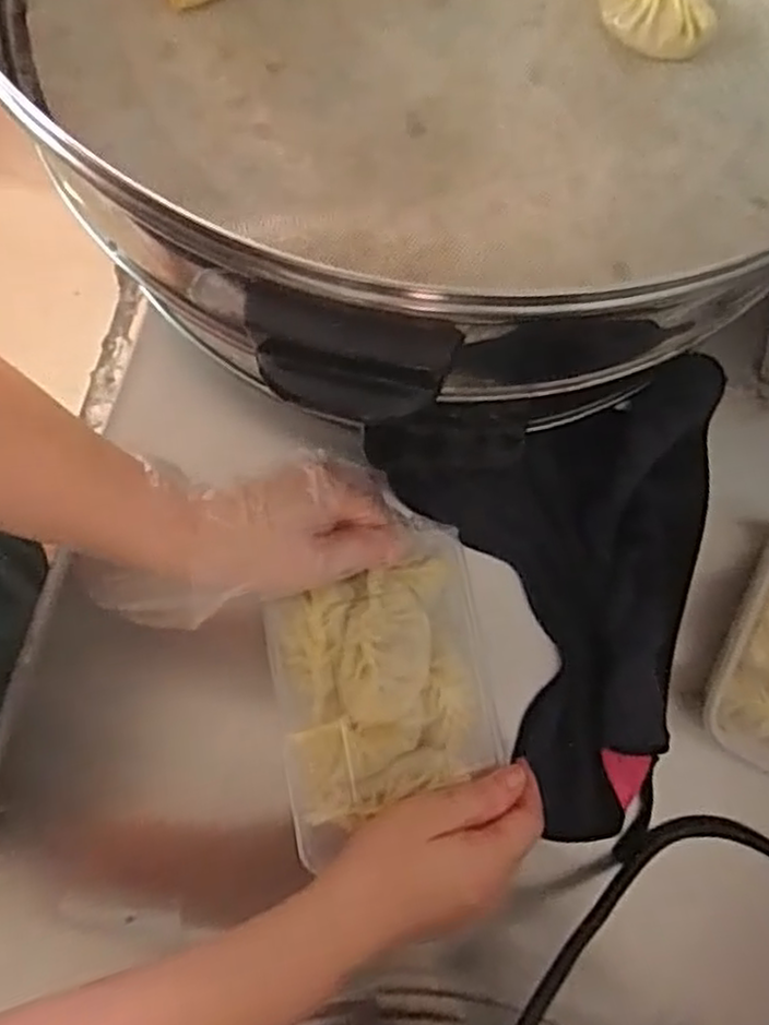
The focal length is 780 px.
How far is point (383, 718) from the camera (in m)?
0.413
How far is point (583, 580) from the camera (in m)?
0.418
